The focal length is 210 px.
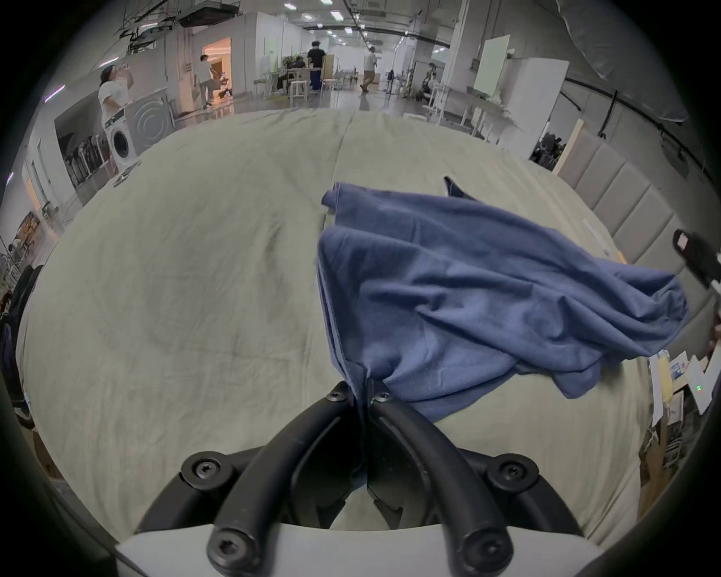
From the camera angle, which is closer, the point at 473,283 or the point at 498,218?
the point at 473,283

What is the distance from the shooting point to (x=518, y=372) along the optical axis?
145 millimetres

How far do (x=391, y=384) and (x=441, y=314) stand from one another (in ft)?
0.217

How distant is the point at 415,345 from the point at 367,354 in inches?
1.44

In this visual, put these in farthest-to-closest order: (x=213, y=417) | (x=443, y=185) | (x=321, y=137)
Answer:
(x=321, y=137) → (x=443, y=185) → (x=213, y=417)

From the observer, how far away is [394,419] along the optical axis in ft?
0.234

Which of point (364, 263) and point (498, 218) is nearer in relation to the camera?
point (364, 263)

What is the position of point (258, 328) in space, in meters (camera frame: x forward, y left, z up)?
(0.146, 0.075, -0.029)

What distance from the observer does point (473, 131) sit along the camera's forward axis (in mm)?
2773

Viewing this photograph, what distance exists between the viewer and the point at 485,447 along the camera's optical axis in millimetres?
113

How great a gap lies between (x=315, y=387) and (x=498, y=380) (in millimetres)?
142

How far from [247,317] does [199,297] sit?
5.5 cm

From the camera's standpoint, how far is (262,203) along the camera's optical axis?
0.227 meters

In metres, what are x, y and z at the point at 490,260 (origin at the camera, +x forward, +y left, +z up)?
(0.202, -0.140, 0.031)

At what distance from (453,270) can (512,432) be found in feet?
0.492

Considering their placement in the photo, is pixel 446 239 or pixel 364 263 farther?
pixel 446 239

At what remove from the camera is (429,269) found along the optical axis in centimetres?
17.4

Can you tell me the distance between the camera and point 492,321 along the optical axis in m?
0.156

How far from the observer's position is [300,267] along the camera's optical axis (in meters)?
0.180

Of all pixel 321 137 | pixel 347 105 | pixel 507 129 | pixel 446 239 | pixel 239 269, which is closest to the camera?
pixel 239 269

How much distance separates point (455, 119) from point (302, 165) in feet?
16.668

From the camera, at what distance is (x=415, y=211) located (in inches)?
8.64

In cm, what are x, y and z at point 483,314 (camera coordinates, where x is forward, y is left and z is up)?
(15.9, -10.2, -2.1)
